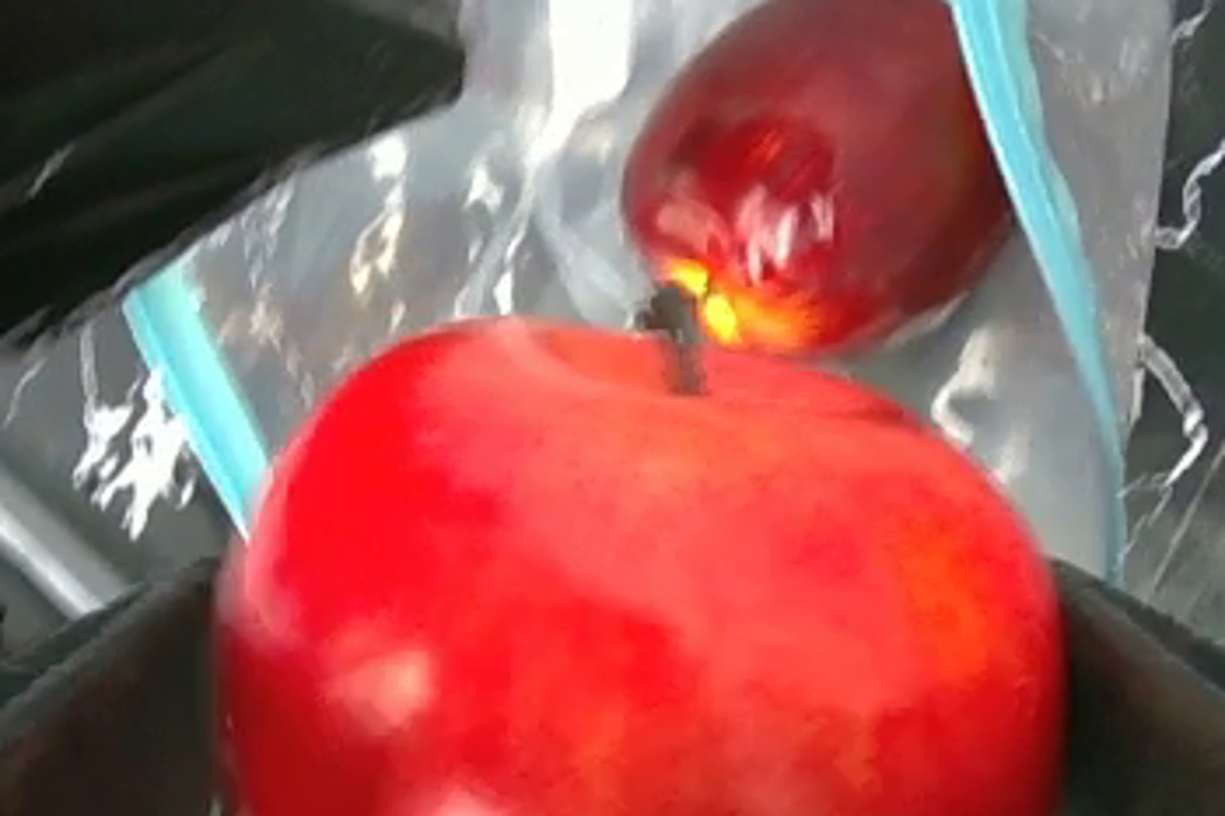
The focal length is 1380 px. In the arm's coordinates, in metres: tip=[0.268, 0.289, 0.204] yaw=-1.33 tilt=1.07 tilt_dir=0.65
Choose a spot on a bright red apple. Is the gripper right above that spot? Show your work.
Bright red apple: pixel (642, 695)
Where the gripper would land: (620, 592)
Gap right in the picture ≈ 0.029 m
Gap up in the picture ≈ -0.005 m
Picture right, in the arm's axes = (cos(yaw), sin(yaw)) = (cos(-1.33), sin(-1.33)) = (0.238, -0.971)
Picture up, in the arm's axes = (-sin(yaw), cos(yaw)) = (0.971, 0.238)
Move = gap right × picture right + gap up × picture up = 0.029 × (0.238, -0.971) + (-0.005) × (0.971, 0.238) = (0.002, -0.029) m
Goal = tip + move = (0.268, 0.289) + (0.002, -0.029) = (0.270, 0.260) m
Length of the move = √(0.002² + (-0.029)²) = 0.029 m
Lined up (within 0.02 m)? 0.029 ≥ 0.02, so no
